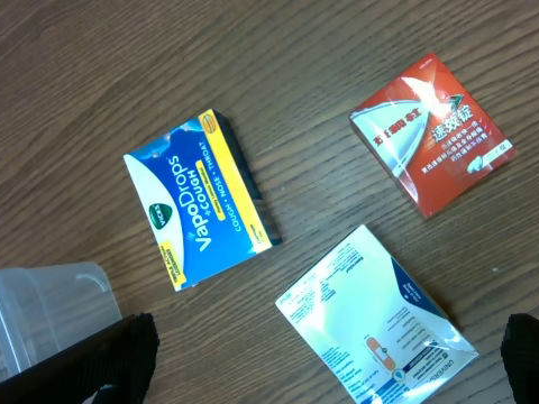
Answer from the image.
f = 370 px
Relative to the red box at pixel (434, 138), is steering to the right a move toward or away from it? Format: JSON
Answer: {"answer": "toward"}
Does the right side of the frame lie nearer to the red box at pixel (434, 138) than the left side does? Format: JSON
Answer: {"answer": "yes"}
